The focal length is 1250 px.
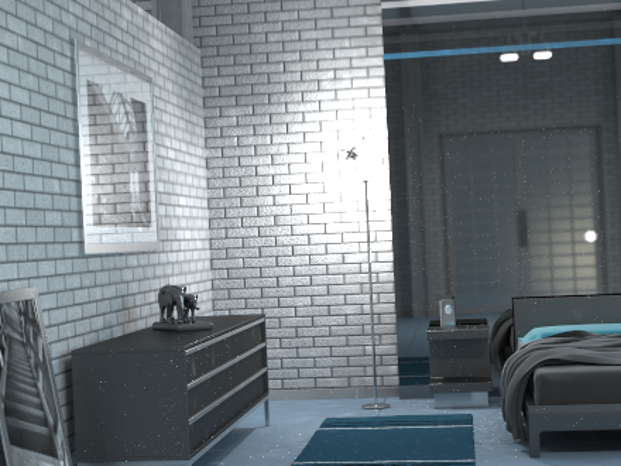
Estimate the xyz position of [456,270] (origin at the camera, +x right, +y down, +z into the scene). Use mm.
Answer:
(989, 254, 8517)

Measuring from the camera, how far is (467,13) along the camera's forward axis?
8.51m

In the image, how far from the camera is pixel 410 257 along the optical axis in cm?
856

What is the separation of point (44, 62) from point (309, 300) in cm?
374

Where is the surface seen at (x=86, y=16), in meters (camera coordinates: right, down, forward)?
(-1.10, -1.06, 6.13)

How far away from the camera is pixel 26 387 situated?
4843mm

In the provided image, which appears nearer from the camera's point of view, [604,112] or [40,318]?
[40,318]

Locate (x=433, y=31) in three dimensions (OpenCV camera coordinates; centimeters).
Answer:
(84, -137, 854)

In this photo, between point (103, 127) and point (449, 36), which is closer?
point (103, 127)

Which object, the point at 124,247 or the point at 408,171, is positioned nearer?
the point at 124,247

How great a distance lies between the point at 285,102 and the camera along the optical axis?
8.81 meters

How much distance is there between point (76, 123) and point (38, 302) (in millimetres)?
1052

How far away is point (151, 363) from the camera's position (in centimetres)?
542

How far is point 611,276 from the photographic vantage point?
8400 millimetres

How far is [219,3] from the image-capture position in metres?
8.87

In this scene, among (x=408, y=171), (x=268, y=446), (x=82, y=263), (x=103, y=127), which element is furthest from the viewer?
(x=408, y=171)

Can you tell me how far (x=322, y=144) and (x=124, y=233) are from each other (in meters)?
2.52

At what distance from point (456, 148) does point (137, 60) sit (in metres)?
2.47

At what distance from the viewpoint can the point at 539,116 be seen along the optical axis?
845 cm

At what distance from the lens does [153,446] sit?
5.42 meters

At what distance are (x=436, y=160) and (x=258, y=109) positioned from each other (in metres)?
1.31

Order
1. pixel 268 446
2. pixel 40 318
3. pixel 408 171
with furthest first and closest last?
pixel 408 171
pixel 268 446
pixel 40 318

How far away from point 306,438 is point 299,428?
385mm
